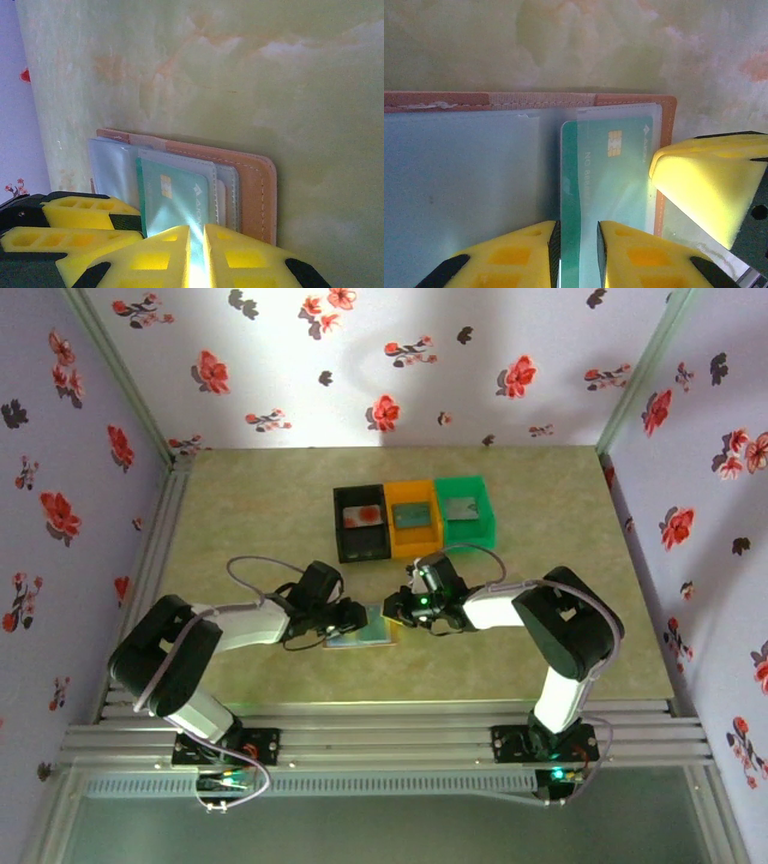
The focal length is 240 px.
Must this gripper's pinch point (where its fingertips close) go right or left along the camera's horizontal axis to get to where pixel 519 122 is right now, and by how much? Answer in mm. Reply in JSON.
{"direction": "left", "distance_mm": 19}

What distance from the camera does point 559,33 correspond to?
0.284 feet

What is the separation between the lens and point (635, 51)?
0.112 metres

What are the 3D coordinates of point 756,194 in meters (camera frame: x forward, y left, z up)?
(0.083, -0.064, -0.018)

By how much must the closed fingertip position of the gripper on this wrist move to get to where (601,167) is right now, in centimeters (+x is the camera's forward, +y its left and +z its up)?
(0.3, -1.0, 2.0)

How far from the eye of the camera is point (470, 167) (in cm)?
6.6

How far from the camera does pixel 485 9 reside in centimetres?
7.1

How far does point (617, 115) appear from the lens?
0.327 feet

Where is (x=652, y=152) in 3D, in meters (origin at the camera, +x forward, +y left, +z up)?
(0.119, -0.039, -0.004)

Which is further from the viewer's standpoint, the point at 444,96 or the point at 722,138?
the point at 722,138

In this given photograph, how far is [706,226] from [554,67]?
86mm

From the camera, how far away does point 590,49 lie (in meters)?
0.096

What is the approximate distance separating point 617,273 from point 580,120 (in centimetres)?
5.1

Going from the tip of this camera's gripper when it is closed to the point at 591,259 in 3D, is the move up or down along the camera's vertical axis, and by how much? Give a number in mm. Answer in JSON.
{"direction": "down", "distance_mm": 22}

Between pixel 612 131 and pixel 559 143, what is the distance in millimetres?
26

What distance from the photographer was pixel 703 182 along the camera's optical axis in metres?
0.093

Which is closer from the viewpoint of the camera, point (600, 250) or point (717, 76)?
point (600, 250)

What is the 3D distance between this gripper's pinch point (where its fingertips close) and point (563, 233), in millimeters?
8

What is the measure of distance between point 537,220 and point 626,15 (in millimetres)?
95

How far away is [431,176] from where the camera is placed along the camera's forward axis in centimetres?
6.0

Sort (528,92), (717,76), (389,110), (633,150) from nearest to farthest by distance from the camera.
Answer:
(389,110) < (528,92) < (633,150) < (717,76)

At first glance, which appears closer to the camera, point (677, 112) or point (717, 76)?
point (677, 112)

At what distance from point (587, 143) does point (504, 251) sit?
0.046 meters

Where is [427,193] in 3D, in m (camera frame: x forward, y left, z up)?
(0.060, 0.038, -0.013)

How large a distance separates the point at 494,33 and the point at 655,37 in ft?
0.269

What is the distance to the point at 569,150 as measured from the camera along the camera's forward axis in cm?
8.6

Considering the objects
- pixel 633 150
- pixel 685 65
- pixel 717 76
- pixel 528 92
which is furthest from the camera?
pixel 717 76
